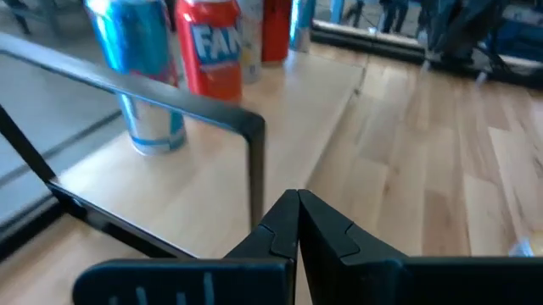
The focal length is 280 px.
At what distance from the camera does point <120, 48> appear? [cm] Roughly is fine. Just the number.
20
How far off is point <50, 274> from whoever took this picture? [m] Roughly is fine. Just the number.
0.22
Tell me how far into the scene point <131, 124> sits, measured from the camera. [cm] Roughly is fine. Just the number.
25
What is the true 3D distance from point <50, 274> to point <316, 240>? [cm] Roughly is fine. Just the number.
25
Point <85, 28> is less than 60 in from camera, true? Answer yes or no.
no
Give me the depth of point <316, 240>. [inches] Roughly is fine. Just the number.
3
